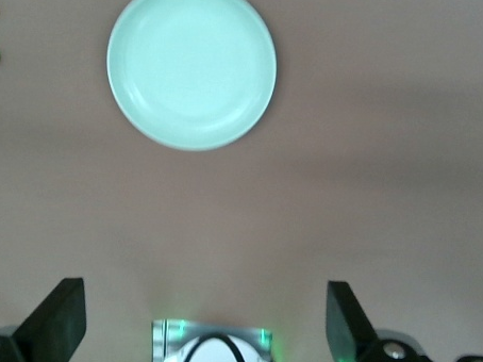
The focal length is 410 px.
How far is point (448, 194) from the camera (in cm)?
55.2
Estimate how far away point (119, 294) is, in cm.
64.4
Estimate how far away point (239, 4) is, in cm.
45.4
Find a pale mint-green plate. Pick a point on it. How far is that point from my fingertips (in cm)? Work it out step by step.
Where the fingertips would meet: at (209, 290), depth ≈ 16.4 cm
Pale mint-green plate: at (193, 61), depth ≈ 49.8 cm
Forward = object depth − fingertip depth = 49.8 − 16.4 = 33.4 cm
Right of the fingertips ≈ -4.2 cm
Down from the fingertips ≈ -15.5 cm
Straight-line distance = √(forward² + right² + down²) = √(33.4² + (-4.2)² + (-15.5)²) = 37.1 cm
